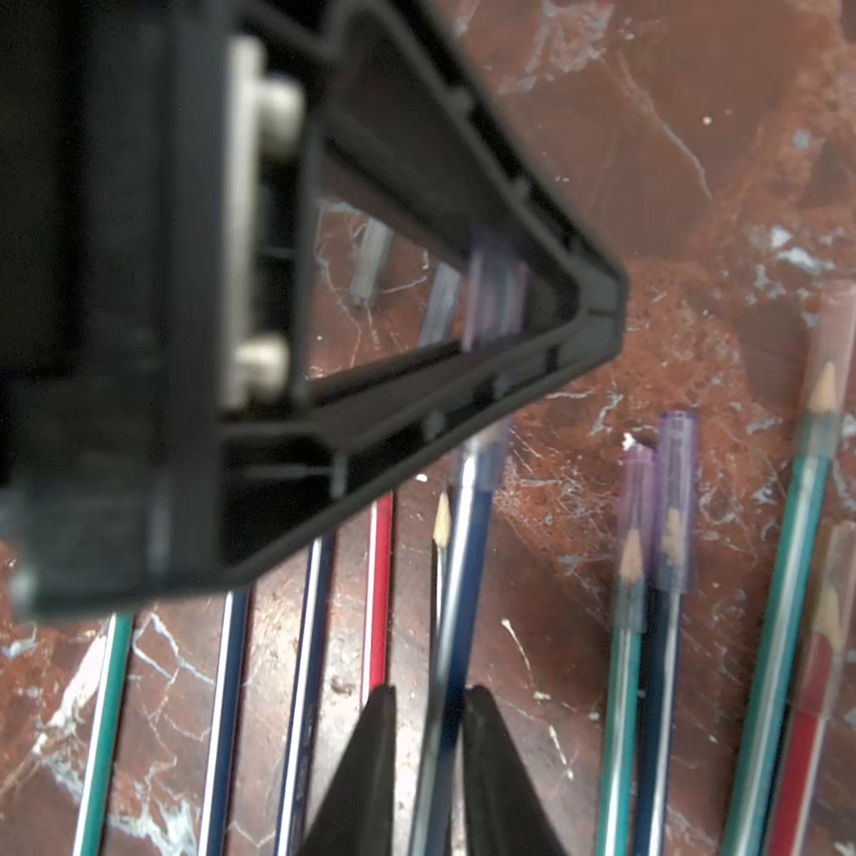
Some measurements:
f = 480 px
> Give me the fingertip distance to the red pencil at [381, 608]. Reply in plain English.
From the fingertips, the distance to the red pencil at [381, 608] comes to 2.1 inches.
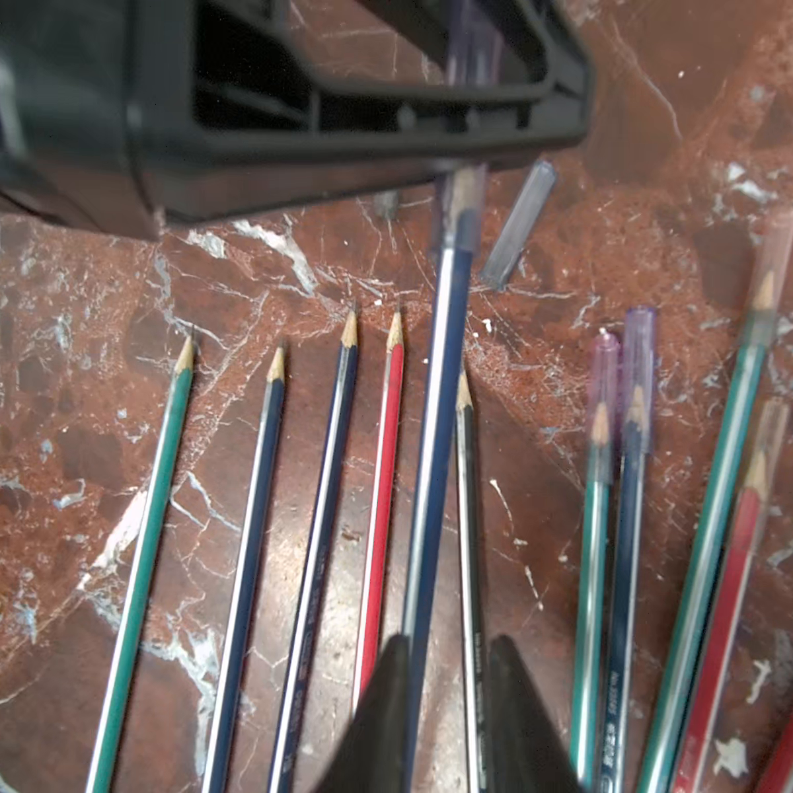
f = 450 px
> Give me the fingertip distance to the dark pencil at [343, 389]. Reply in plain English.
From the fingertips, the distance to the dark pencil at [343, 389] comes to 3.9 inches.
